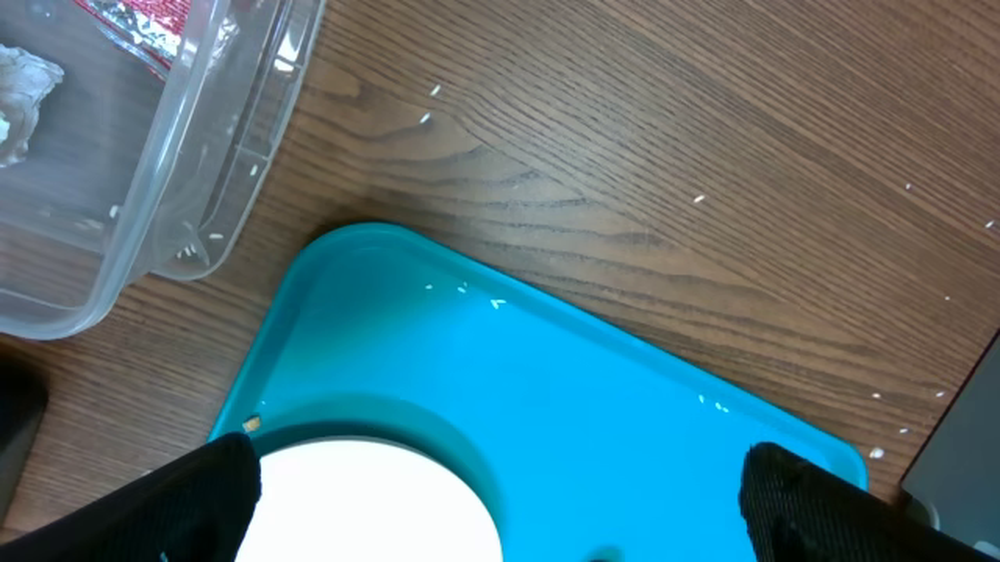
(1) how far left or right do the fingers have to go to be in line with the teal tray @ (x=417, y=353)
Solution: 47 millimetres to the left
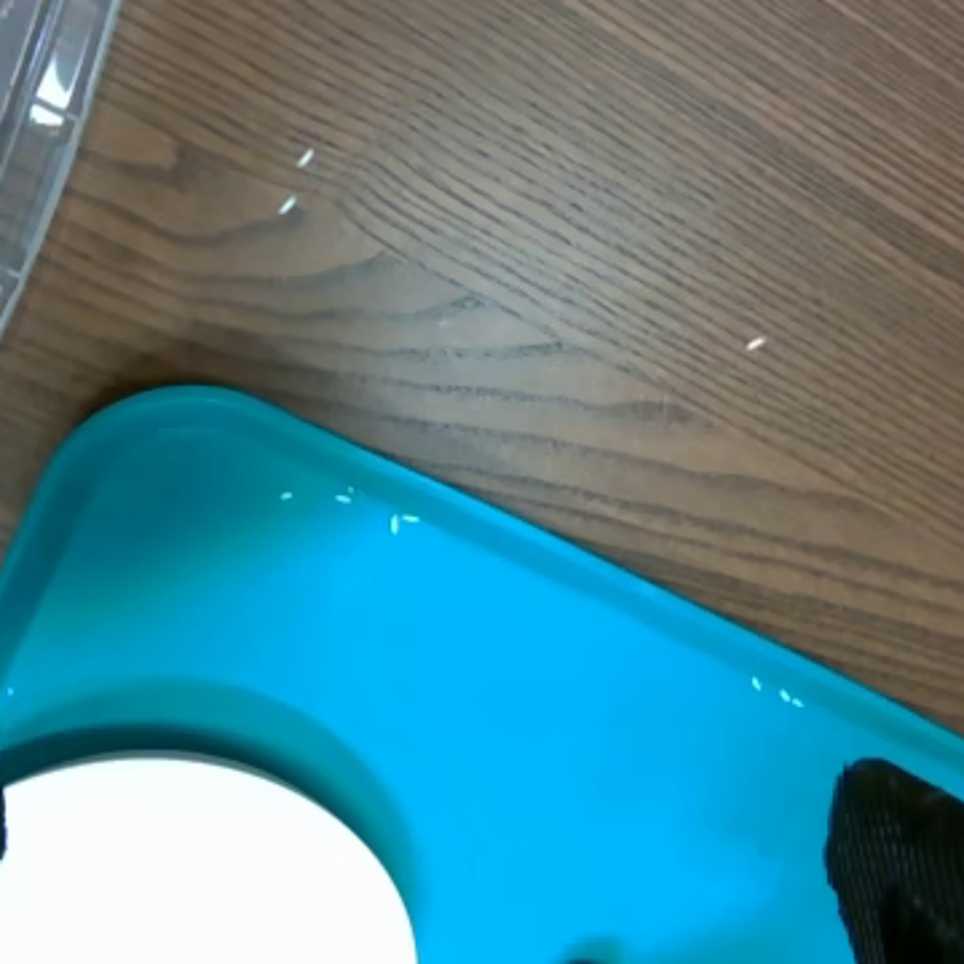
(2) how far left or right do the fingers have to go to be in line with the teal tray @ (x=269, y=606)
Solution: 49 millimetres to the left
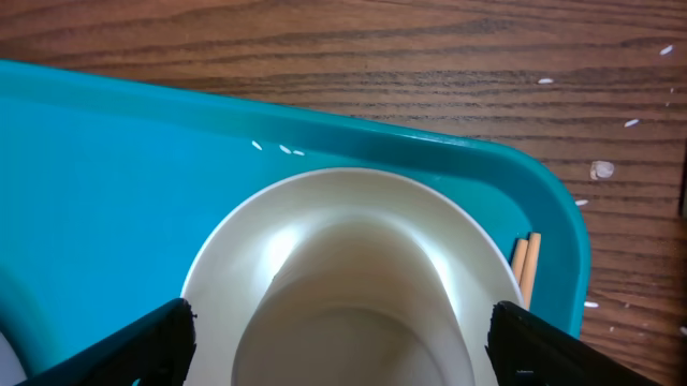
(3) how far left or right do the fingers have to go to be in line with the teal tray @ (x=132, y=162)
Solution: 106 millimetres to the left
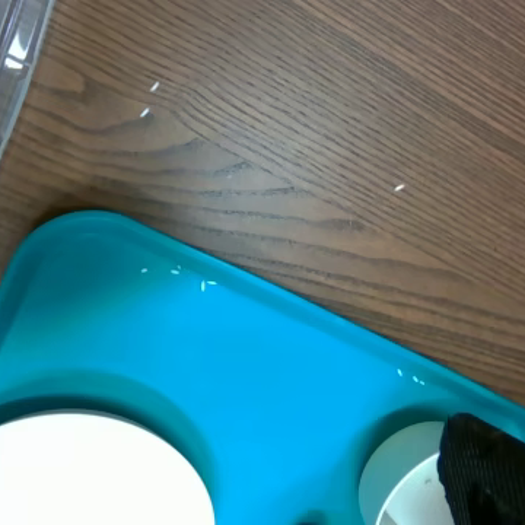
(4) how far left or right do the fingers have to go to be in line with the pale disc @ (x=86, y=471)
Solution: 80 millimetres to the left
